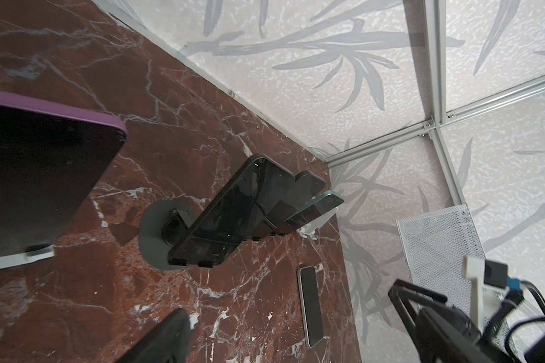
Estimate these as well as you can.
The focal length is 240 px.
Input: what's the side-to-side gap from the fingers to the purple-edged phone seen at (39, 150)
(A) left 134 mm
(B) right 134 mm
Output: (A)
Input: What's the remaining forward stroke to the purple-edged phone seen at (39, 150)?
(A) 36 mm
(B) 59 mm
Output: (B)
